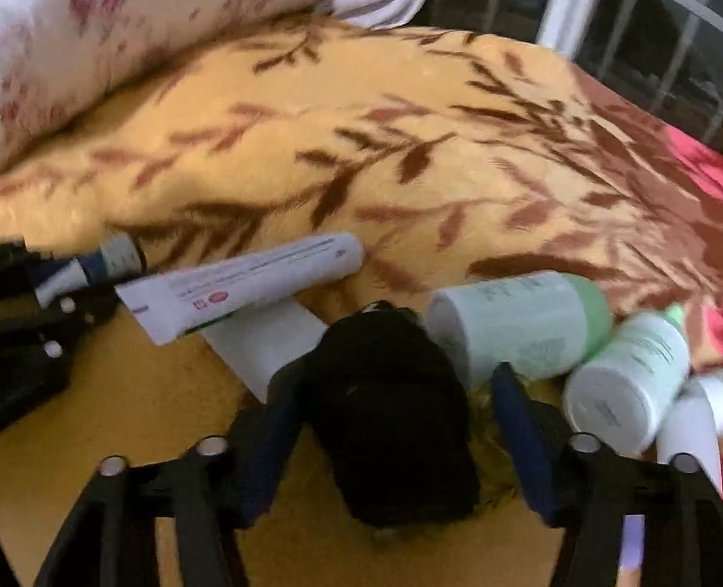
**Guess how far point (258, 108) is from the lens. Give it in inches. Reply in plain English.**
The distance between the lens and point (258, 108) is 10.3in.

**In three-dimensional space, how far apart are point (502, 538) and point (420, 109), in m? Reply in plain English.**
Point (420, 109) lies at a distance from point (502, 538) of about 0.305m.

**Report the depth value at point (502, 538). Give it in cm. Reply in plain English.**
Point (502, 538) lies at roughly 10.7cm from the camera.

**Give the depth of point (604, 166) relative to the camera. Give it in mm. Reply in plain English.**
The depth of point (604, 166) is 271mm.

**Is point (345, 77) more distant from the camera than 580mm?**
Nope

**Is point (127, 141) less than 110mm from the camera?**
Nope

